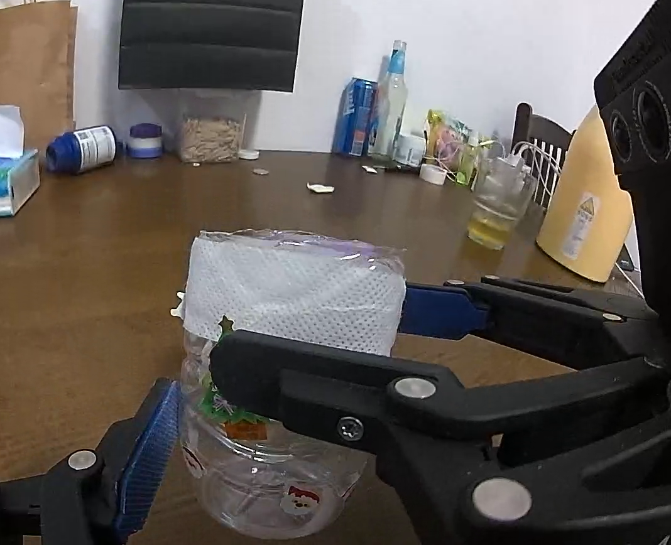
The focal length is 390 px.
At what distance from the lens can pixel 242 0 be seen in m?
0.426

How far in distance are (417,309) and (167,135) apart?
0.598 m

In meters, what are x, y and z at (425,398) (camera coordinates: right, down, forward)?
(0.016, 0.021, 0.063)

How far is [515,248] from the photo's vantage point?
524 millimetres

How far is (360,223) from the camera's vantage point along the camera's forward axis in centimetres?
45.7

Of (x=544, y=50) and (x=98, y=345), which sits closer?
(x=98, y=345)

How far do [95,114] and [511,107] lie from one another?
41.96 inches

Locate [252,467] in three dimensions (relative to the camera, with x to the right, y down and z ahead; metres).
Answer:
(-0.021, 0.052, 0.093)

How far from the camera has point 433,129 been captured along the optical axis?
82.7 cm

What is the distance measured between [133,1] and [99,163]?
0.775ft

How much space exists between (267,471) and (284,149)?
0.709m

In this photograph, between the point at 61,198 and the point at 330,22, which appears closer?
the point at 61,198

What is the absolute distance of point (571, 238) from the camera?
1.600ft

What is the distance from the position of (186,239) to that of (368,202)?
0.909 feet

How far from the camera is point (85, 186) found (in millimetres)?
409

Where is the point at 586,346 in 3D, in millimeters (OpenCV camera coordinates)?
(83, 23, 106)

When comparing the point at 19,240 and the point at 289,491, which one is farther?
the point at 19,240

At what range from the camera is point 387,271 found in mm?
91

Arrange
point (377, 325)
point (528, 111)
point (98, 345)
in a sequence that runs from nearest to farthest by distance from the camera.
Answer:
1. point (377, 325)
2. point (98, 345)
3. point (528, 111)

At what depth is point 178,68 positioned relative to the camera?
17.36 inches

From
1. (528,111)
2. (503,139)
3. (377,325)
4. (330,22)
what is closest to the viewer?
(377,325)

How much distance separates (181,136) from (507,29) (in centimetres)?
91.6

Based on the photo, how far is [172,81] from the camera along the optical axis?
1.467ft
